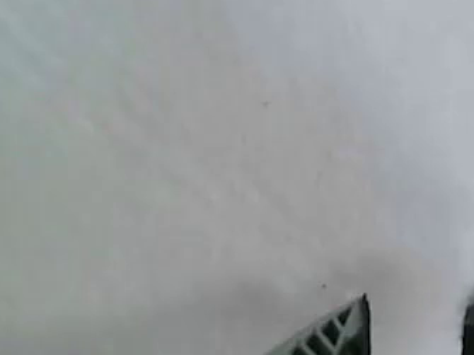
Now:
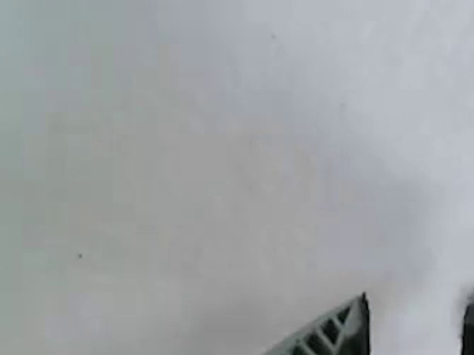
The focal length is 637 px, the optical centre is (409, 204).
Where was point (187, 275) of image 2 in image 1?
[411, 302]
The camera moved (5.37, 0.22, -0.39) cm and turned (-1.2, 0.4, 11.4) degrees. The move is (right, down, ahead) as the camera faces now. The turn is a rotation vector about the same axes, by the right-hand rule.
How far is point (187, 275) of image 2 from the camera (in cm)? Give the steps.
Same point in image 1: (411, 302)
Lens distortion: small
Corrected for the turn = (411, 302) rotated by (1.2, -0.4, -11.4) degrees = (425, 287)
Disparity in x = 425 - 187 = 238 px
Pixels from centre = 425 - 409 = 16 px
Depth = (focal length * move right - pixels from centre * move ahead) / disparity = (637 * 5.37 - 16 * (-0.39)) / 238 = (3420.69 - (-6.24)) / 238 = 3426.93 / 238 = 14.4 cm
